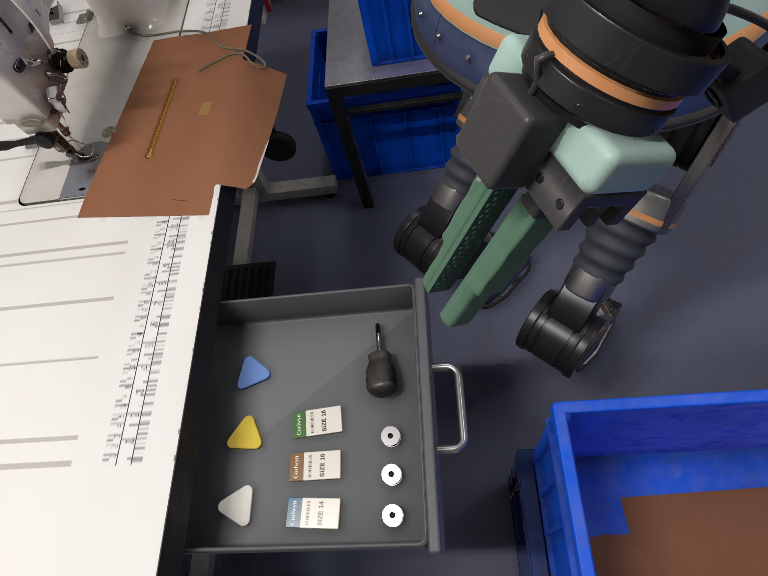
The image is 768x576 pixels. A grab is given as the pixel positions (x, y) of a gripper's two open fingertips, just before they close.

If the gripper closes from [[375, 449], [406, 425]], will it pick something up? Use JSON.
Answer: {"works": false, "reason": "blocked"}

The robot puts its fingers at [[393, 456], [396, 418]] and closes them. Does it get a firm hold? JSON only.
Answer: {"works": true}

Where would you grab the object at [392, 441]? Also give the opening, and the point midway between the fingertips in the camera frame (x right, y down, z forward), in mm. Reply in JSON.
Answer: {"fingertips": [[386, 454], [395, 419]], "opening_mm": 39, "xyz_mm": [8, 165, 578]}

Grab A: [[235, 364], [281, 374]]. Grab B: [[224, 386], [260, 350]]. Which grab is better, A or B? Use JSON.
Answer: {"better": "A", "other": "slips"}

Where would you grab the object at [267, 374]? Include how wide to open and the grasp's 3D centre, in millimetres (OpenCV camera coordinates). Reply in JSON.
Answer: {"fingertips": [[236, 398], [271, 359]], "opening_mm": 61, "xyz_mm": [-159, 110, 638]}

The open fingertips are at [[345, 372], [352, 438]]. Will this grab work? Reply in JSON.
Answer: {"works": false, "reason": "misses"}

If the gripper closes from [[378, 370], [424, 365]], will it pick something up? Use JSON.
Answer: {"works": false, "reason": "finger_hits_object"}

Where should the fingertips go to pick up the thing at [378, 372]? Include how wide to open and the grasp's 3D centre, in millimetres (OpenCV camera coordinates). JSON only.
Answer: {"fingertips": [[360, 379], [406, 374]], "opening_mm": 54, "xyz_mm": [-1, 103, 606]}

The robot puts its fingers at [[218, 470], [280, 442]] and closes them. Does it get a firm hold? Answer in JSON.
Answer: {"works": false, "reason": "slips"}

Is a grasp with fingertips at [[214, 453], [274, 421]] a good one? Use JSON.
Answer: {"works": true}

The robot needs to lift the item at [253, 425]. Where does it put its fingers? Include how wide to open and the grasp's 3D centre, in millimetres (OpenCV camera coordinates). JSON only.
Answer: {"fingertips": [[215, 455], [274, 420]], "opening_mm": 77, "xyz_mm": [-161, 174, 605]}

